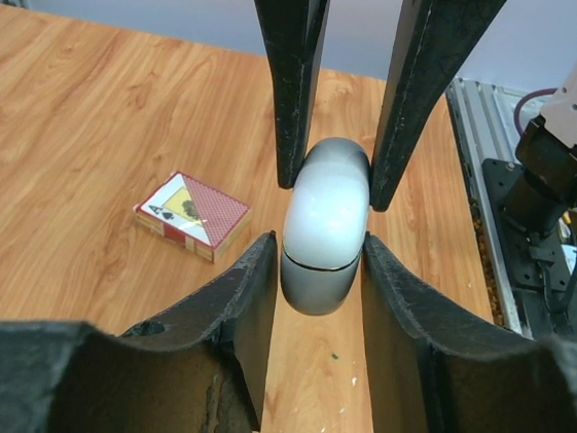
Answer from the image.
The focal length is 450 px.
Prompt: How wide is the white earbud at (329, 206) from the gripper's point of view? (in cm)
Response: 2.1 centimeters

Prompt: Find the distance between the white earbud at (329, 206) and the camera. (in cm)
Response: The white earbud at (329, 206) sits about 11.9 centimeters away.

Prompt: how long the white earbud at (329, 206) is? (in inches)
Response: About 2.1 inches, I think.

